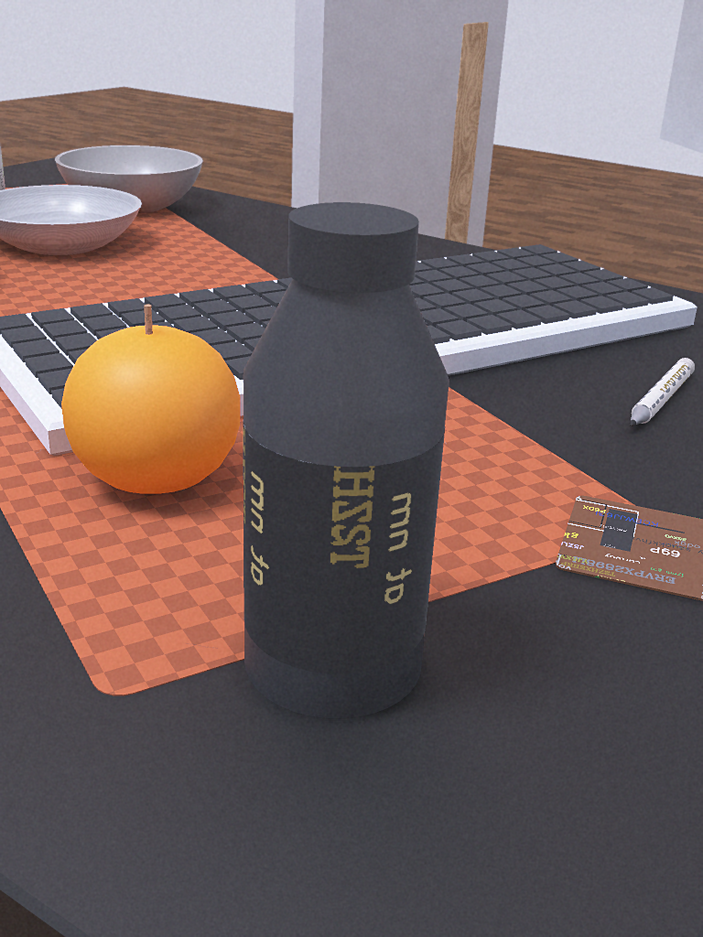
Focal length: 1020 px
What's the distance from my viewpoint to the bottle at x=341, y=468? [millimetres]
Roughly 236 mm

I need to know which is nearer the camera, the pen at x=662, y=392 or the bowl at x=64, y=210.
The pen

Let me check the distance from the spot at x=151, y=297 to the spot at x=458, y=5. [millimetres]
Roughly 1405 mm

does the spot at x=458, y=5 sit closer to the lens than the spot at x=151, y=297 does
Nope

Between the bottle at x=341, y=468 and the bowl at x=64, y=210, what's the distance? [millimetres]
Roughly 514 mm

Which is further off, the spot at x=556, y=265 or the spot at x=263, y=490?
The spot at x=556, y=265

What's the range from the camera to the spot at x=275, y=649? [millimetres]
Roughly 267 mm

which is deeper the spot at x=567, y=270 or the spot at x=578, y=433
The spot at x=567, y=270

